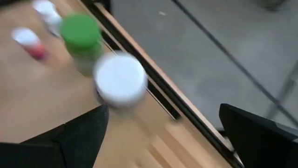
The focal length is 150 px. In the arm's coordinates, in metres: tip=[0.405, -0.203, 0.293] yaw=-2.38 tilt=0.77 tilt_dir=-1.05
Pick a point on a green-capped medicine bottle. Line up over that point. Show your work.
Green-capped medicine bottle: pixel (82, 32)
Where the gripper would land: (130, 135)
Gap right in the picture ~ -0.085 m
Gap up in the picture ~ 0.101 m
Picture right, in the arm's axes = (cos(yaw), sin(yaw)) = (cos(-2.38), sin(-2.38)) = (-0.724, -0.690)
Picture up, in the arm's axes = (-sin(yaw), cos(yaw)) = (0.690, -0.724)
Move = gap right * picture right + gap up * picture up = -0.085 * (-0.724, -0.690) + 0.101 * (0.690, -0.724) = (0.131, -0.014) m
New position = tip + move = (0.405, -0.203) + (0.131, -0.014) = (0.536, -0.217) m
Length of the move = sqrt(0.131**2 + (-0.014)**2) = 0.132 m
Lined up already (within 0.02 m)? 0.132 >= 0.02, so no
